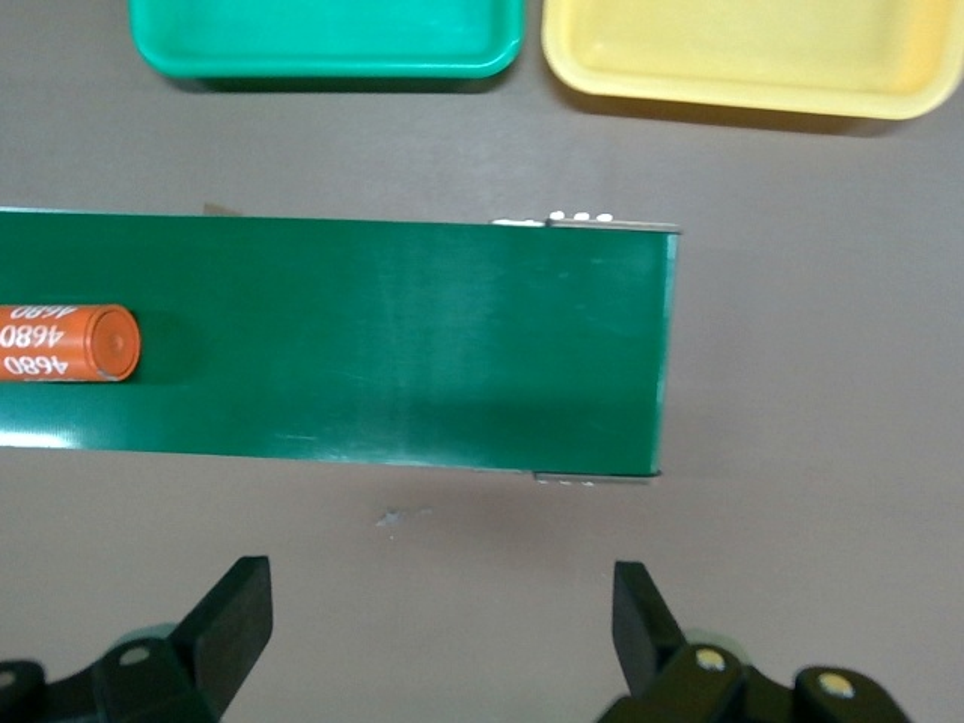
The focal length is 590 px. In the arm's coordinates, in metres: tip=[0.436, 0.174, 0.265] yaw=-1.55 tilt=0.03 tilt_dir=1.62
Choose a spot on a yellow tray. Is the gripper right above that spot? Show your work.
Yellow tray: at (871, 59)
Spot straight below the gripper: (475, 423)
Offset right in the image ~ 0.267 m
Offset up in the image ~ 0.232 m
Image right, in the arm's axes = (cos(yaw), sin(yaw)) = (cos(-1.55), sin(-1.55)) = (0.021, -1.000)
Image up, in the arm's axes = (-sin(yaw), cos(yaw)) = (1.000, 0.021)
Move = offset right * image right + offset up * image up = 0.267 * (0.021, -1.000) + 0.232 * (1.000, 0.021) = (0.238, -0.262) m
Target = tip + move = (0.436, 0.174) + (0.238, -0.262) = (0.674, -0.088) m
Length of the move = sqrt(0.238**2 + (-0.262)**2) = 0.354 m
Lined up (within 0.02 m)? 0.354 >= 0.02, so no
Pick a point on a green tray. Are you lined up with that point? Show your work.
Green tray: at (487, 347)
Spot straight below the gripper: (475, 423)
Offset right in the image ~ 0.008 m
Offset up in the image ~ 0.047 m
Image right, in the arm's axes = (cos(yaw), sin(yaw)) = (cos(-1.55), sin(-1.55)) = (0.021, -1.000)
Image up, in the arm's axes = (-sin(yaw), cos(yaw)) = (1.000, 0.021)
Move = offset right * image right + offset up * image up = 0.008 * (0.021, -1.000) + 0.047 * (1.000, 0.021) = (0.047, -0.007) m
Target = tip + move = (0.436, 0.174) + (0.047, -0.007) = (0.483, 0.167) m
Length of the move = sqrt(0.047**2 + (-0.007)**2) = 0.048 m
Lined up (within 0.02 m)? 0.048 >= 0.02, so no
